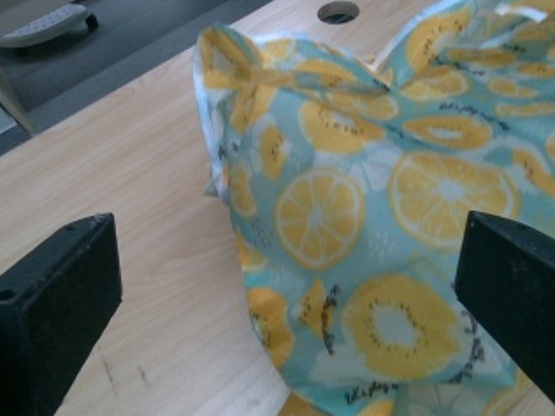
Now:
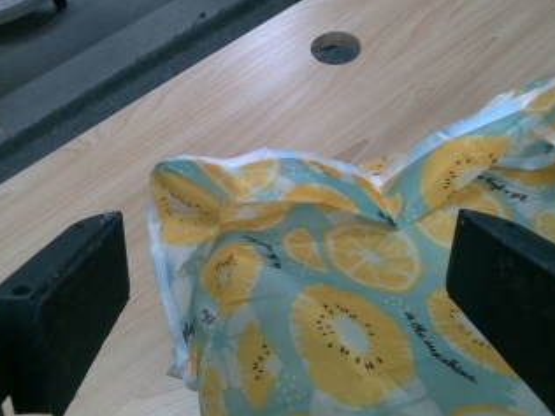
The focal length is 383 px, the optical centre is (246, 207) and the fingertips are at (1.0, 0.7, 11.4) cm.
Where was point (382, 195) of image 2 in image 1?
[376, 73]
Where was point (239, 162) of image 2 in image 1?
[265, 39]
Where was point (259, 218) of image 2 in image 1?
[278, 80]
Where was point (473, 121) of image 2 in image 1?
[441, 4]
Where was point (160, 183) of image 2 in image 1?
[210, 42]
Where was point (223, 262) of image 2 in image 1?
[249, 95]
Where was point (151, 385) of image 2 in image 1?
[190, 248]
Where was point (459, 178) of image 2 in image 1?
[435, 44]
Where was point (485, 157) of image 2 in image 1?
[452, 23]
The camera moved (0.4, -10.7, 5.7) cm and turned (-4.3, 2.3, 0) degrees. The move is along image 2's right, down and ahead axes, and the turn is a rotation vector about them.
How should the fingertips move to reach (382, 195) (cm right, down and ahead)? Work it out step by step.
Same point in image 1: (376, 73)
Lens distortion: small
Corrected for the turn = (376, 73) rotated by (4.3, -2.3, 0) degrees = (363, 42)
Parallax in y = 42 − 195 = -153 px
Pixels from centre = 42 − 207 = -165 px
Depth = (focal length × move down − pixels from centre × move ahead) / parallax = (383 × (-10.7) − (-165) × 5.7) / (-153) = (-4098.1 − (-940.5)) / (-153) = -3157.6 / (-153) = 20.6 cm
Right of the camera = (x − centre x) × depth / focal length = (382 − 246) × 20.6 / 383 = 7.3 cm
Down from the camera = (y − centre y) × depth / focal length = (195 − 207) × 20.6 / 383 = -0.6 cm
From the fingertips = (right, down, depth) − fingertips = (7.3, -0.6, 20.6) − (1.0, 0.7, 11.4) = (6.3, -1.3, 9.2) cm
Between the fingers? no
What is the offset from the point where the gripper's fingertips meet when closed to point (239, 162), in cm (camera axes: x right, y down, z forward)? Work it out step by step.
Same point in image 1: (265, 39)
Lens distortion: small
Corrected for the turn = (265, 39) rotated by (4.3, -2.3, 0) degrees = (250, 4)
Parallax in y = 4 − 162 = -158 px
Pixels from centre = 4 − 207 = -203 px
Depth = (focal length × move down − pixels from centre × move ahead) / parallax = (383 × (-10.7) − (-203) × 5.7) / (-158) = (-4098.1 − (-1157.1)) / (-158) = -2941 / (-158) = 18.6 cm
Right of the camera = (x − centre x) × depth / focal length = (239 − 246) × 18.6 / 383 = -0.3 cm
Down from the camera = (y − centre y) × depth / focal length = (162 − 207) × 18.6 / 383 = -2.2 cm
From the fingertips = (right, down, depth) − fingertips = (-0.3, -2.2, 18.6) − (1.0, 0.7, 11.4) = (-1.3, -2.9, 7.2) cm
Between the fingers? no
